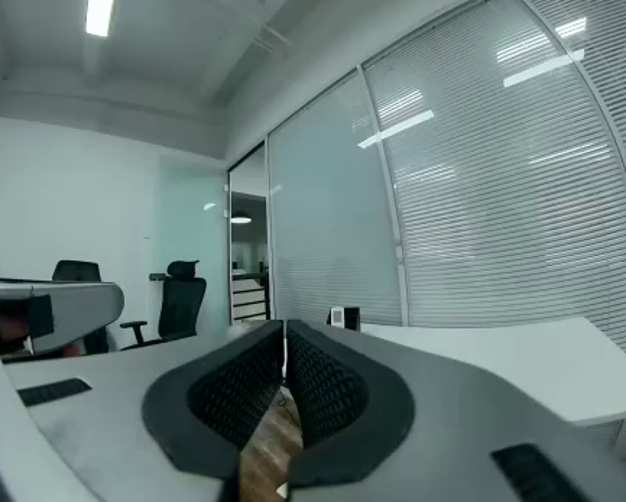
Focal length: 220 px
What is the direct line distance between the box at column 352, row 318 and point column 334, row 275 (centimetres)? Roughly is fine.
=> 45 centimetres.
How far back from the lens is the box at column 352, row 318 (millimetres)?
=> 963 millimetres.
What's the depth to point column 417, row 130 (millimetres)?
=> 957 millimetres.
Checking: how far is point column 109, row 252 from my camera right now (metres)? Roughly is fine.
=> 1.61 metres.
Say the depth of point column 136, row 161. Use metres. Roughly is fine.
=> 1.77 metres.
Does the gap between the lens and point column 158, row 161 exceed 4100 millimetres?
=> No.
